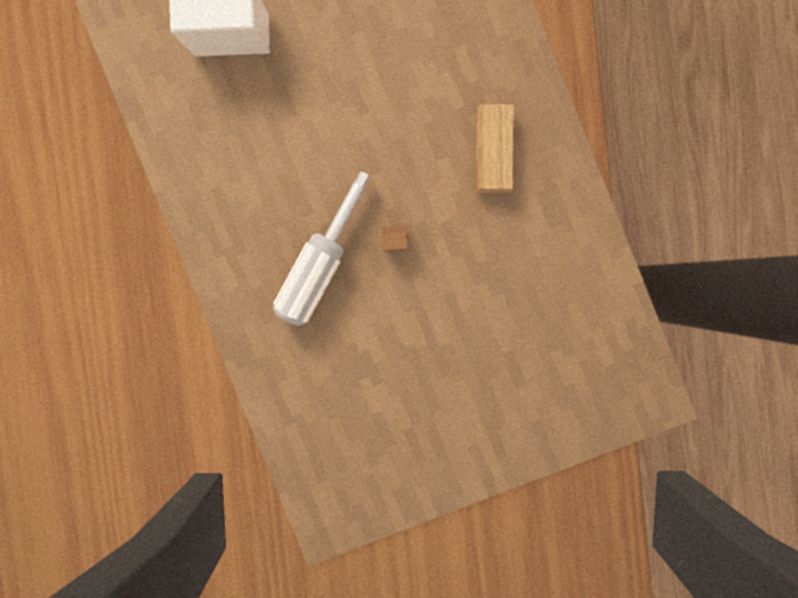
What planar move lines the claw up with the spot at pixel column 246, row 133, no forward motion (cm)? Use a full sentence. You point straight at the spot at pixel column 246, row 133 after moving 12.5 centimeters to the left and 14.3 centimeters up.
What planar move lines the claw up with the block at column 221, row 27, no forward motion (cm)? Use a full sentence. You point straight at the block at column 221, row 27 after moving 13.0 centimeters to the left and 20.6 centimeters up.
What planar move lines the claw up with the cube at column 395, row 238, no forward motion (cm)? Use a full sentence. You point straight at the cube at column 395, row 238 after moving 1.3 centimeters to the left and 6.4 centimeters up.
What planar move lines the claw up with the block at column 494, row 148, no forward motion (cm)? Use a full sentence. You point straight at the block at column 494, row 148 after moving 5.9 centimeters to the right and 12.8 centimeters up.
What planar move lines the claw up with the screwdriver at column 317, row 264, no forward motion (cm)? Use a full sentence. You point straight at the screwdriver at column 317, row 264 after moving 6.8 centimeters to the left and 4.6 centimeters up.
Is 20 centimeters more than the distance from the fingertips to the spot at pixel column 19, row 490? Return a boolean. False
Looking at the gripper, is the spot at pixel column 13, row 334 off to its left or its right? Use a full sentence. With respect to the fingers, the spot at pixel column 13, row 334 is located on the left.
